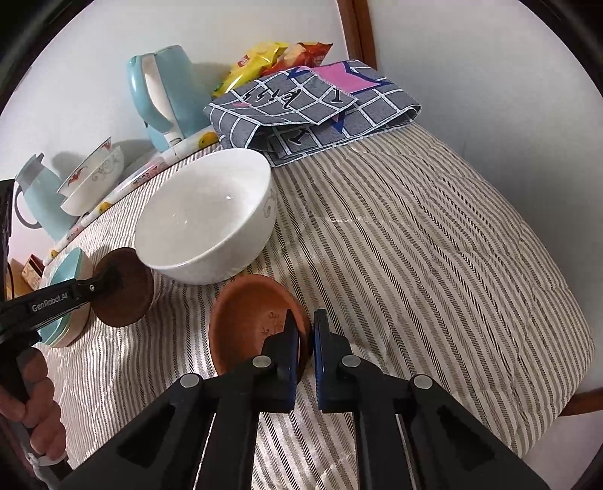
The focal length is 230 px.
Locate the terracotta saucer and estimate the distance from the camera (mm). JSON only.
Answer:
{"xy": [252, 320], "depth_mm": 124}

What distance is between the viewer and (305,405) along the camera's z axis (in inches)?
4.73

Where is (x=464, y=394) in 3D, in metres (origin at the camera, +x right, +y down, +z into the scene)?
(0.099, 0.086, 0.101)

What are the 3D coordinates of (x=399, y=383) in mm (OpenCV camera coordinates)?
(33, 44, 68)

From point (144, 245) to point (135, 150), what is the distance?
48.0 centimetres

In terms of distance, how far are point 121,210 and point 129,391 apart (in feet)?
0.99

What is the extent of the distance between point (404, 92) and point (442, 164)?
0.13 meters

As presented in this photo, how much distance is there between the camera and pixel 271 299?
124 mm

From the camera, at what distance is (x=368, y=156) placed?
23.4 centimetres

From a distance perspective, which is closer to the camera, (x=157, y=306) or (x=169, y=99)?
(x=157, y=306)

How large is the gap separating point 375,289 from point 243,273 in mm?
99

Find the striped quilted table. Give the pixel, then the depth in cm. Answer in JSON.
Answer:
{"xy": [433, 245], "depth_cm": 16.2}

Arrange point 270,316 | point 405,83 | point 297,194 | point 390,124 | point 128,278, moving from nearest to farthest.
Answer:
point 270,316 < point 128,278 < point 297,194 < point 390,124 < point 405,83

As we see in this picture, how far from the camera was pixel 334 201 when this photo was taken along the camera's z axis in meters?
0.20

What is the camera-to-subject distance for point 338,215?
7.66 inches

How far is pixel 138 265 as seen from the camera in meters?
0.16

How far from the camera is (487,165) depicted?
0.919 feet

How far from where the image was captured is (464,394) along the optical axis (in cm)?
10.1

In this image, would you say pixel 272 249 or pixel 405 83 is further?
pixel 405 83
